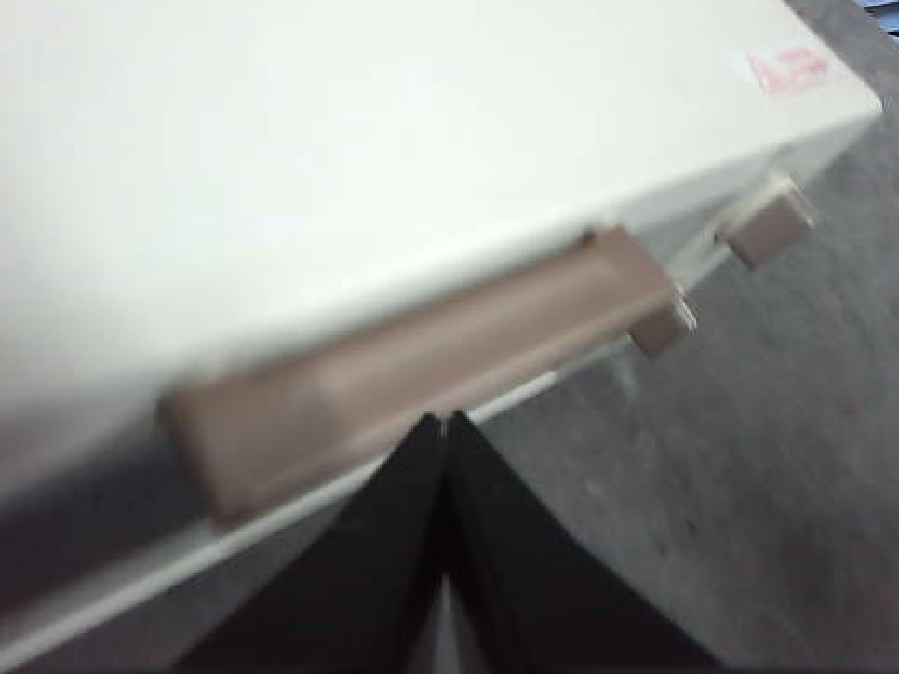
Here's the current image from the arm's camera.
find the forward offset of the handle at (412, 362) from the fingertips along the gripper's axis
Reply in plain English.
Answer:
To be level with the handle at (412, 362), the gripper must still advance 55 mm.
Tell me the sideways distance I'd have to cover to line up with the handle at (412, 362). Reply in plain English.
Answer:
With respect to the gripper tips, the lateral displacement of the handle at (412, 362) is 8 mm left.
